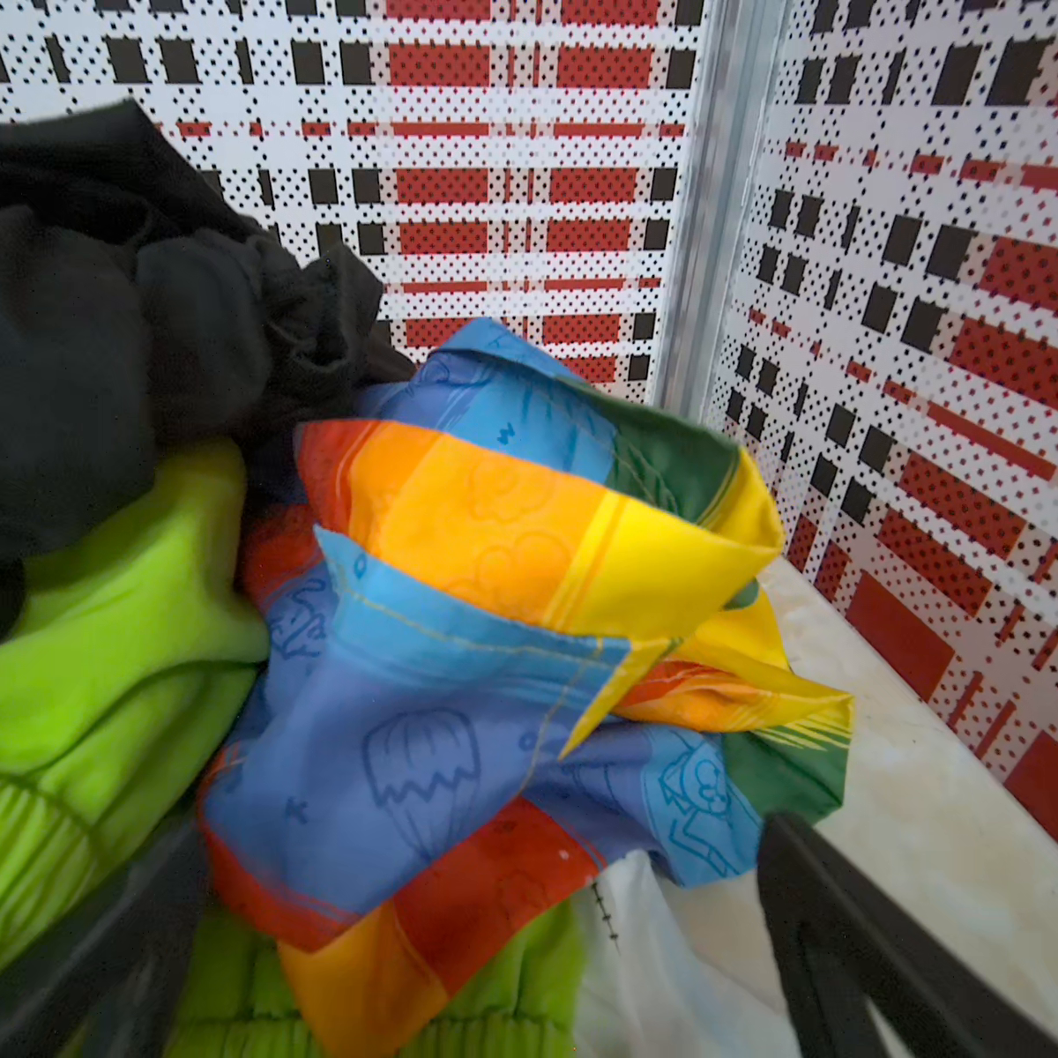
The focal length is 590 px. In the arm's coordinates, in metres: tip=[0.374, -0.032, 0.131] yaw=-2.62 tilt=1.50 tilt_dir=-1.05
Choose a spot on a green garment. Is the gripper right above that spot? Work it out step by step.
Green garment: pixel (510, 1011)
Where the gripper would land: (480, 1040)
Gap right in the image ≈ 0.006 m
Gap up in the image ≈ 0.005 m
Image right, in the arm's axes = (cos(yaw), sin(yaw)) = (cos(-2.62), sin(-2.62)) = (-0.867, -0.498)
Image up, in the arm's axes = (-sin(yaw), cos(yaw)) = (0.498, -0.867)
Move = gap right × image right + gap up × image up = 0.006 × (-0.867, -0.498) + 0.005 × (0.498, -0.867) = (-0.003, -0.007) m
Target = tip + move = (0.374, -0.032) + (-0.003, -0.007) = (0.371, -0.039) m
Length of the move = √((-0.003)² + (-0.007)²) = 0.008 m
Lined up (within 0.02 m)? 0.008 < 0.02, so yes
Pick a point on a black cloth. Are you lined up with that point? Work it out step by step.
Black cloth: pixel (16, 314)
Where the gripper would land: (480, 1040)
Gap right in the image ≈ -0.078 m
Gap up in the image ≈ 0.046 m
Image right, in the arm's axes = (cos(yaw), sin(yaw)) = (cos(-2.62), sin(-2.62)) = (-0.867, -0.498)
Image up, in the arm's axes = (-sin(yaw), cos(yaw)) = (0.498, -0.867)
Move = gap right × image right + gap up × image up = -0.078 × (-0.867, -0.498) + 0.046 × (0.498, -0.867) = (0.091, -0.001) m
Target = tip + move = (0.374, -0.032) + (0.091, -0.001) = (0.465, -0.033) m
Length of the move = √(0.091² + (-0.001)²) = 0.091 m
Lined up (within 0.02 m)? 0.091 ≥ 0.02, so no
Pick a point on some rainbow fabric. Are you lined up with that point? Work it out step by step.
Rainbow fabric: pixel (527, 699)
Where the gripper would land: (480, 1040)
Gap right in the image ≈ 0.009 m
Gap up in the image ≈ 0.021 m
Image right, in the arm's axes = (cos(yaw), sin(yaw)) = (cos(-2.62), sin(-2.62)) = (-0.867, -0.498)
Image up, in the arm's axes = (-sin(yaw), cos(yaw)) = (0.498, -0.867)
Move = gap right × image right + gap up × image up = 0.009 × (-0.867, -0.498) + 0.021 × (0.498, -0.867) = (0.003, -0.023) m
Target = tip + move = (0.374, -0.032) + (0.003, -0.023) = (0.377, -0.055) m
Length of the move = √(0.003² + (-0.023)²) = 0.023 m
Lined up (within 0.02 m)? 0.023 ≥ 0.02, so no
